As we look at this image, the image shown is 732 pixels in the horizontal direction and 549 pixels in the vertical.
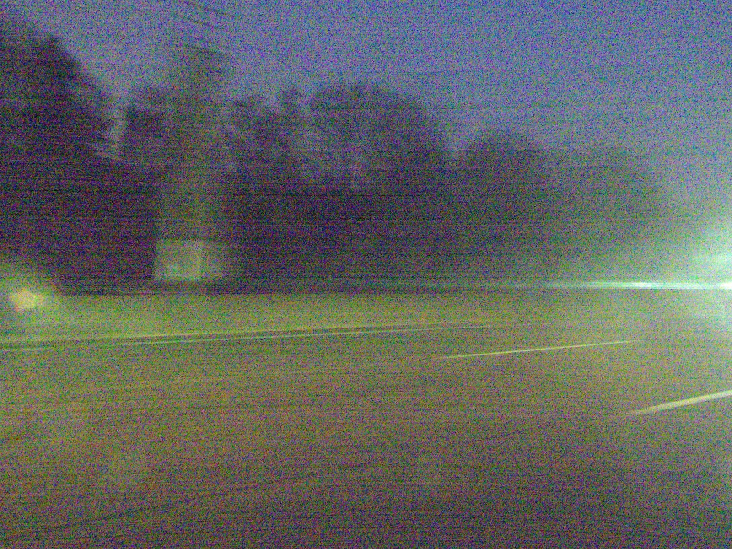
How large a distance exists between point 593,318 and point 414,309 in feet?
22.6

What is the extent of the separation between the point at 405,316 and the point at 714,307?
746 inches

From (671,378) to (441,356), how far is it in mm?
3646

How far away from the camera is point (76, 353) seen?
8135 millimetres

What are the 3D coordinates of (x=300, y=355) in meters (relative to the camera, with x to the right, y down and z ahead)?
(-1.19, 1.42, 8.34)

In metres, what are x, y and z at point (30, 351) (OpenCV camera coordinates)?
(-5.98, 1.32, 8.46)

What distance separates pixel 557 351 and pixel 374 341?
381cm

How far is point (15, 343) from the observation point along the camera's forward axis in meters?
9.73

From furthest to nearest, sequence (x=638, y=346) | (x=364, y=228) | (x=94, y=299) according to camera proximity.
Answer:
(x=364, y=228) → (x=94, y=299) → (x=638, y=346)

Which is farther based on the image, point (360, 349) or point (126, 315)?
point (126, 315)

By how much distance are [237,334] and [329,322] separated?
2.51 m

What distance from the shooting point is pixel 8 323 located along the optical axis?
9.83 metres

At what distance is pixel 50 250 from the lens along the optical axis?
34.4 metres

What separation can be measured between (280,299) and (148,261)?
1077 inches

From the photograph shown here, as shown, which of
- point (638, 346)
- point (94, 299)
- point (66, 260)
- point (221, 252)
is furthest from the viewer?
point (66, 260)

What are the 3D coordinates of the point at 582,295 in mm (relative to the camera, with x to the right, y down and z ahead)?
(8831, 835, 17837)

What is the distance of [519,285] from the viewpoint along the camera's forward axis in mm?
18737

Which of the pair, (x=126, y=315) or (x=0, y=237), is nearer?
(x=126, y=315)

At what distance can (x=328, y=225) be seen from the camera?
152ft

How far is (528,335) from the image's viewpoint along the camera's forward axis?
11256mm

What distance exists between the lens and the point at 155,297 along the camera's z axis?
11.1 meters

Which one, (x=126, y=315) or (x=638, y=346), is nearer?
(x=638, y=346)

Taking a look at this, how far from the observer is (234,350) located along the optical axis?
28.9ft
